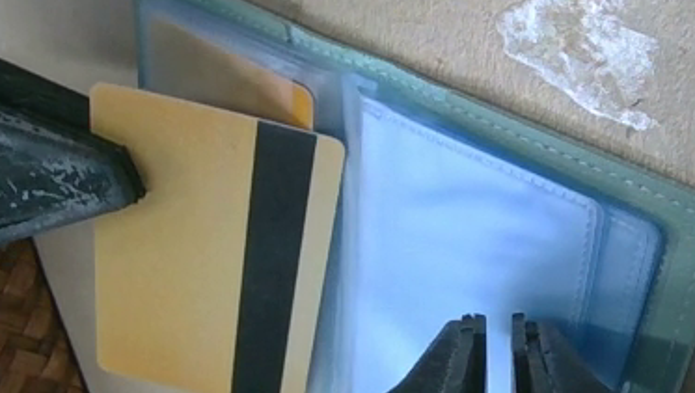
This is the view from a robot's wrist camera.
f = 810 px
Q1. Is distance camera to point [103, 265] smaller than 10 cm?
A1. no

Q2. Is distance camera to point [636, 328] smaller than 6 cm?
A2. no

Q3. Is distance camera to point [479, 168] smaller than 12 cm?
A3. no

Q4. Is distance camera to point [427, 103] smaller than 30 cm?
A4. yes

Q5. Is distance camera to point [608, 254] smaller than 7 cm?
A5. no

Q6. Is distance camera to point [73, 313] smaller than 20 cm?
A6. no

